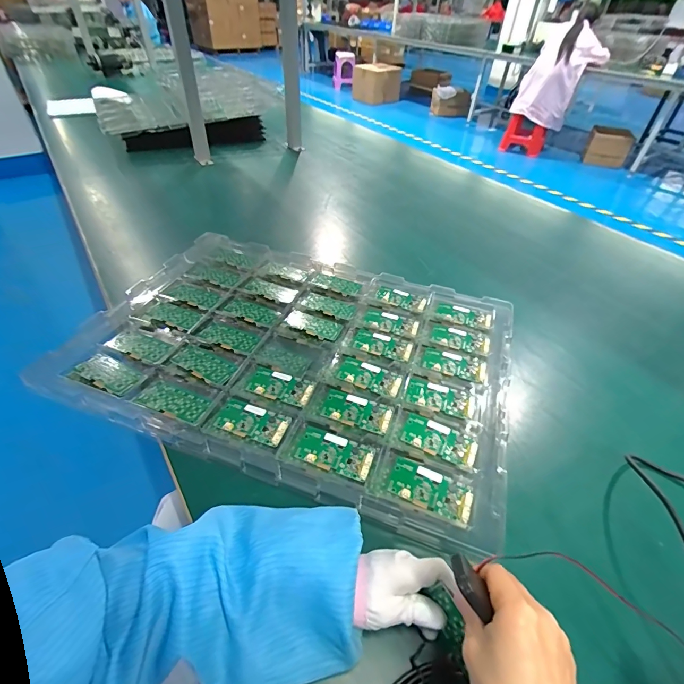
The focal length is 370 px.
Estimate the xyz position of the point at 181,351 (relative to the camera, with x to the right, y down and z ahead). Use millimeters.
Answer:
(-248, 15, 568)

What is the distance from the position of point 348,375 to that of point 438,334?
18.3cm

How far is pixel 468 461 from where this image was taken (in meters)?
0.451

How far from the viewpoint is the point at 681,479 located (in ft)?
1.552

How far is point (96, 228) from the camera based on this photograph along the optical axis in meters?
0.910

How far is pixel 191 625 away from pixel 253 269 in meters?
0.580

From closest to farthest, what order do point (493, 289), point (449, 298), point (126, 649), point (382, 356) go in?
point (126, 649), point (382, 356), point (449, 298), point (493, 289)

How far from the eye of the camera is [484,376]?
1.841 ft

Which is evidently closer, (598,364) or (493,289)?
(598,364)

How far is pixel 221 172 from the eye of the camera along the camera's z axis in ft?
3.915

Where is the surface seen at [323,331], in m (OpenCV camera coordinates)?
(-0.032, -0.018, 0.623)

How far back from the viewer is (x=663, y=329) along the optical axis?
0.696 m

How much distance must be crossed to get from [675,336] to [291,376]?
27.63 inches

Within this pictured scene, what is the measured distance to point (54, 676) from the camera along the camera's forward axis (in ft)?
0.790

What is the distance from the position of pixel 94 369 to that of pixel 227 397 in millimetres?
207

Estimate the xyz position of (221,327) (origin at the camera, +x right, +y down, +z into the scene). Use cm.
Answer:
(-20.2, -2.4, 61.6)

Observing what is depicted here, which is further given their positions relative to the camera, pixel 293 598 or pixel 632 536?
pixel 632 536

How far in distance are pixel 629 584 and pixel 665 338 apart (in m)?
0.485

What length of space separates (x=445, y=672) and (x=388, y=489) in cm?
16.4

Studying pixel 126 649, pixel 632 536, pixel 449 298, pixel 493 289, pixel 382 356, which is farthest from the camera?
pixel 493 289

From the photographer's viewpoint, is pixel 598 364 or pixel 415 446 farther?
pixel 598 364

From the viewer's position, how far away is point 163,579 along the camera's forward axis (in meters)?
0.312

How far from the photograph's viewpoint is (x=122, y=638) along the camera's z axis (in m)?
0.309
